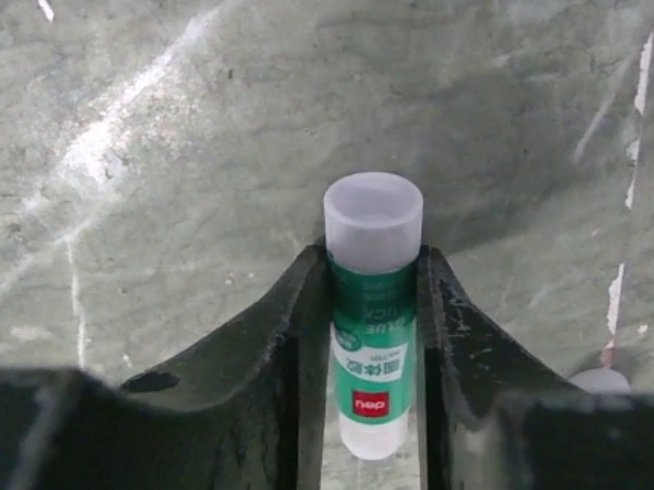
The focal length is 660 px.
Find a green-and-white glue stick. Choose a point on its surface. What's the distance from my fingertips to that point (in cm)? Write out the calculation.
Where the fingertips would meet: pixel (377, 258), depth ≈ 14.9 cm
Green-and-white glue stick: pixel (371, 198), depth ≈ 13.2 cm
Ahead = object depth - fingertip depth = 13.2 - 14.9 = -1.7 cm
Right of the fingertips ≈ 0.0 cm
Down from the fingertips ≈ -1.4 cm
Total distance = √(ahead² + right² + down²) = √((-1.7)² + 0.0² + (-1.4)²) = 2.2 cm
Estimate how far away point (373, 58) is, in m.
0.126
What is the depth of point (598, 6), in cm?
12.3
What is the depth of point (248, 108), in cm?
13.0
